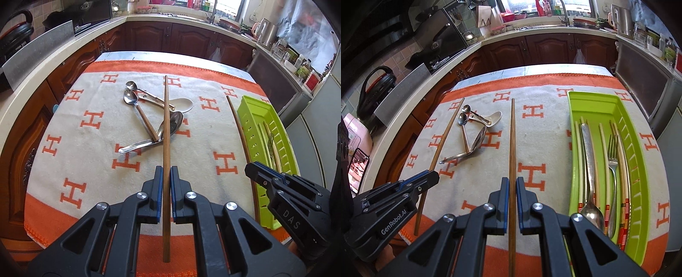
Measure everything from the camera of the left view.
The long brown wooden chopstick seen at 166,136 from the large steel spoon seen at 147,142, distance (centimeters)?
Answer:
8.6 centimeters.
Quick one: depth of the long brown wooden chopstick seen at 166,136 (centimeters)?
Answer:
13.9 centimeters.
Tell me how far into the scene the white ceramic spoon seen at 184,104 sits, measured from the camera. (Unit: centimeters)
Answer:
25.7 centimeters.
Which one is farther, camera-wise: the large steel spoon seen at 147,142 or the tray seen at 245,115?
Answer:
The tray.
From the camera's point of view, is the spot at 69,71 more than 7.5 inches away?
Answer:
Yes.
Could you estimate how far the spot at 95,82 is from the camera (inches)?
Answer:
11.9 inches.
